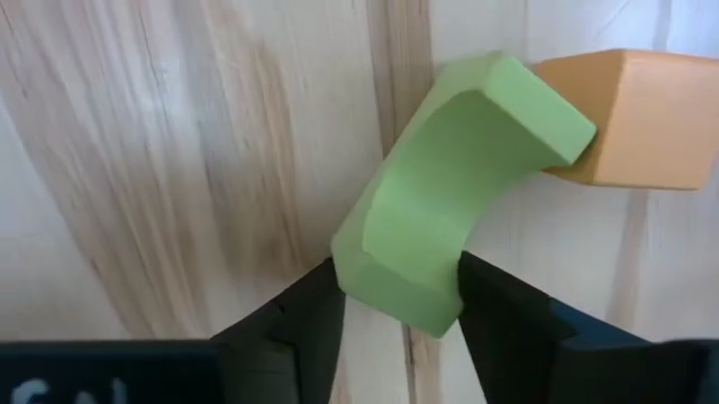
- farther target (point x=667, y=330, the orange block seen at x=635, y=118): point x=667, y=330
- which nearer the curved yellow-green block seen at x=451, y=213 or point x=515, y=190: the curved yellow-green block seen at x=451, y=213
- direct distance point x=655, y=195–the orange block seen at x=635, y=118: 0.061 m
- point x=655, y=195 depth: 0.121 m
